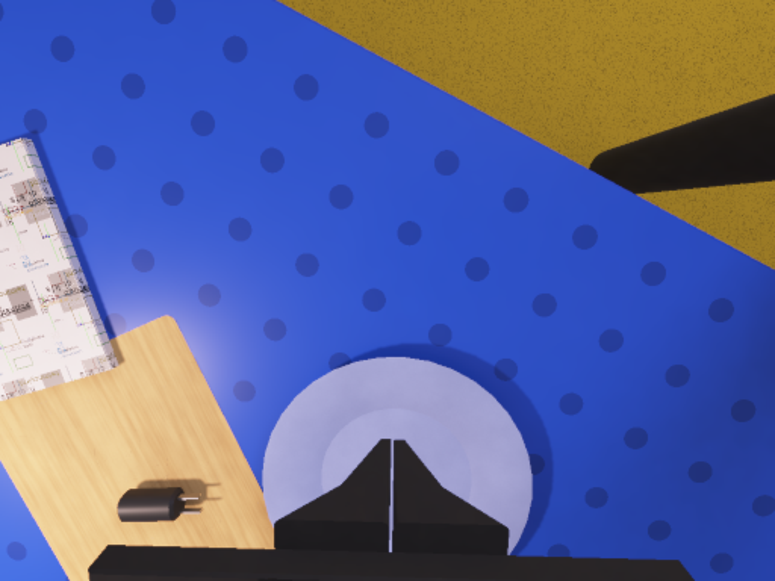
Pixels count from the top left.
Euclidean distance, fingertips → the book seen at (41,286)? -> 38.4 centimeters
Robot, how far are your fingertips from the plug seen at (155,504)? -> 35.5 centimeters
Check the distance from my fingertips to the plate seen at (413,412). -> 27.4 centimeters
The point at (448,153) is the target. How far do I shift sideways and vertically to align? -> 4.0 centimeters right, 10.1 centimeters up
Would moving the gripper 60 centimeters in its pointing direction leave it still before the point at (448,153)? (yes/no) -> no
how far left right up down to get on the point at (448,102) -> 3.9 centimeters right, 13.8 centimeters up
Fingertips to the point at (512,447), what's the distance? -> 28.6 centimeters
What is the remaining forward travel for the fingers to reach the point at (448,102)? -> 26.4 centimeters
